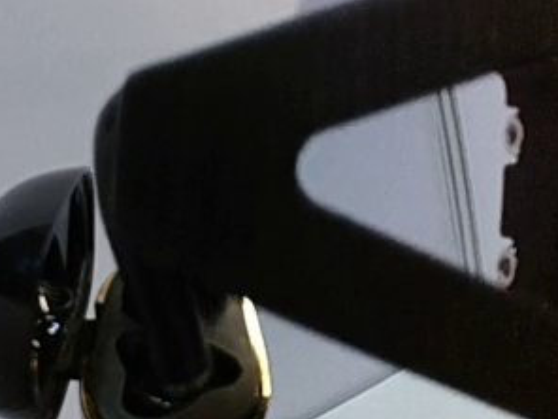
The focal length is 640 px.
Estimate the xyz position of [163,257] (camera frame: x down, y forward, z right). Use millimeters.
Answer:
(4, 52, -9)

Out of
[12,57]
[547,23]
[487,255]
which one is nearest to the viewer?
[547,23]

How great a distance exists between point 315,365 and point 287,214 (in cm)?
84.1

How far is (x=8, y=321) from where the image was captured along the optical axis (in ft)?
0.204

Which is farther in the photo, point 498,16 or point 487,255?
point 487,255

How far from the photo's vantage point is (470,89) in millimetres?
1002

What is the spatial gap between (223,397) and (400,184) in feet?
3.052

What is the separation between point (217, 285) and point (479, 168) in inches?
40.93

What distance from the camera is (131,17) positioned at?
691mm

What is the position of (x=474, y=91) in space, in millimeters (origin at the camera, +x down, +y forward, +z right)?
(-182, 997, 317)

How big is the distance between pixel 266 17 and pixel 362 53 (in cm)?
79.9

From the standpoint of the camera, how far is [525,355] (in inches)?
1.98

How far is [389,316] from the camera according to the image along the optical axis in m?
0.051

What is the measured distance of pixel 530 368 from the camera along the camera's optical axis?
5.0 cm

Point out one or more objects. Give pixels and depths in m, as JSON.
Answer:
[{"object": "charging case", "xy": [221, 418], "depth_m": 0.070}]

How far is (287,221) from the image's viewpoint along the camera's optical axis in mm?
52

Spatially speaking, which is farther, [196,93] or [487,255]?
[487,255]

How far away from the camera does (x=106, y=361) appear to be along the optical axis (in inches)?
2.74
